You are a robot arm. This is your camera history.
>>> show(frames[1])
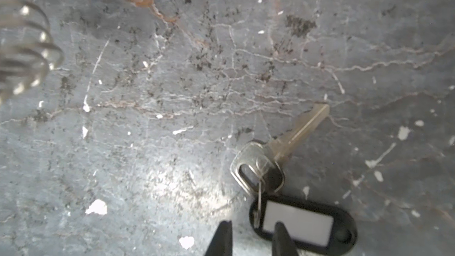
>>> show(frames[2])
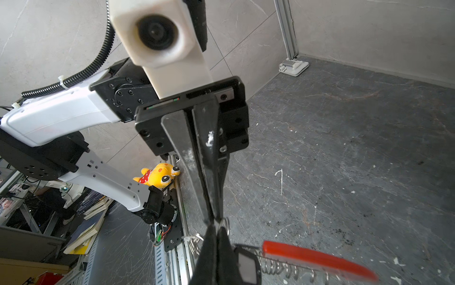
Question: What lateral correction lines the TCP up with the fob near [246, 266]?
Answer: 1.2 centimeters to the right

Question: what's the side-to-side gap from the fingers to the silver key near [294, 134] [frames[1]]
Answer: 1.7 centimeters to the right

